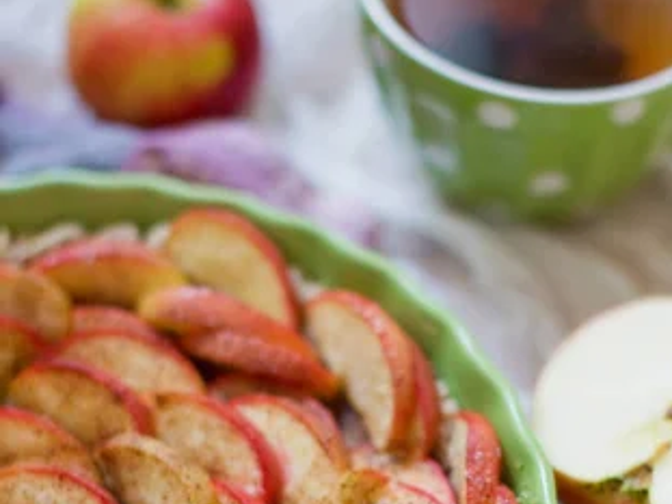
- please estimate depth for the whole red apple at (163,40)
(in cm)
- About 61.0 cm.
